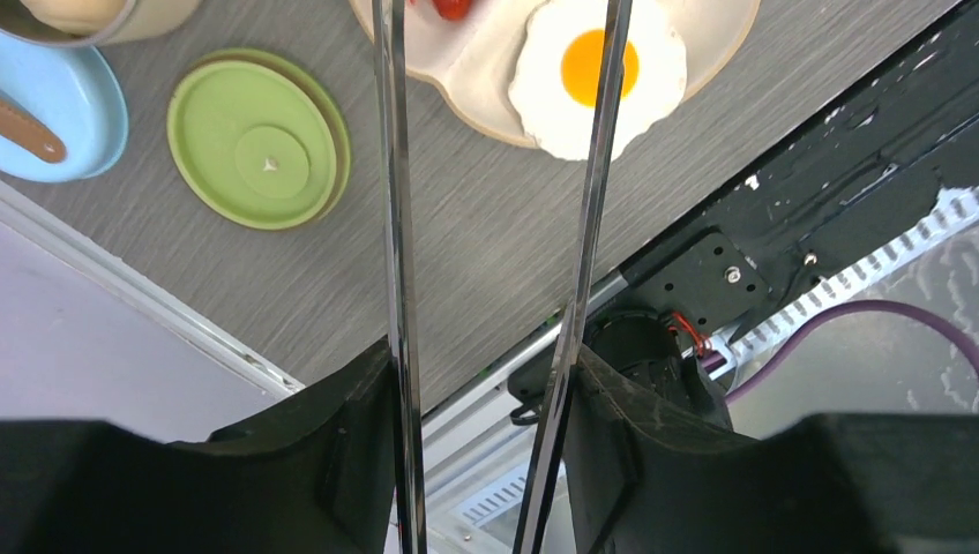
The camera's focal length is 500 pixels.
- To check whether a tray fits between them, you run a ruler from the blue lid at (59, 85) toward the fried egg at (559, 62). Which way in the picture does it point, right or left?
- Right
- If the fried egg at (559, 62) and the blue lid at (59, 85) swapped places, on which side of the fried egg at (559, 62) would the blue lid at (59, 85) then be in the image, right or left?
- Right
